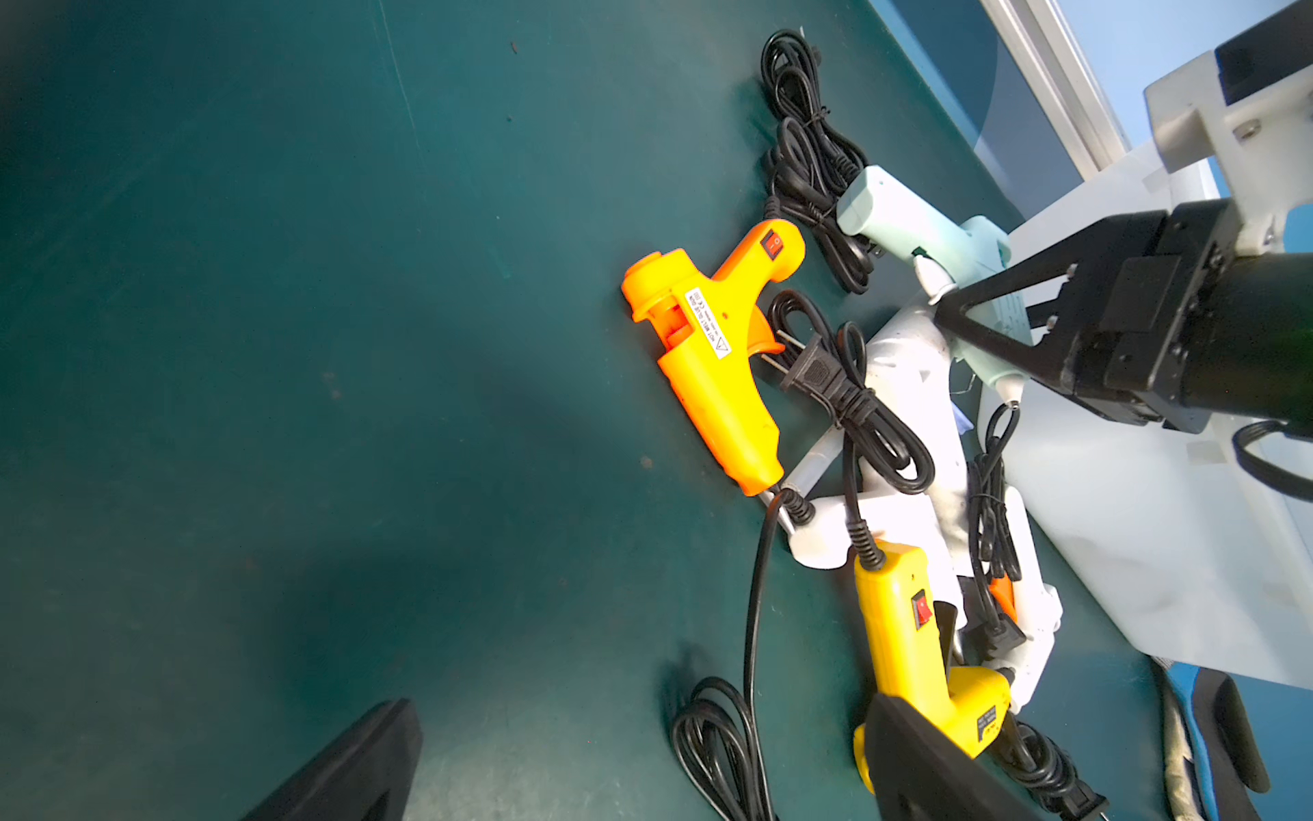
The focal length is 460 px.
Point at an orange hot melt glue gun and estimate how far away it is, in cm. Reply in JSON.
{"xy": [704, 315], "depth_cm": 17.5}
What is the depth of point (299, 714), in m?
0.11
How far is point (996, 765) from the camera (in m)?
0.26
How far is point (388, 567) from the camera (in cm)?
12.7
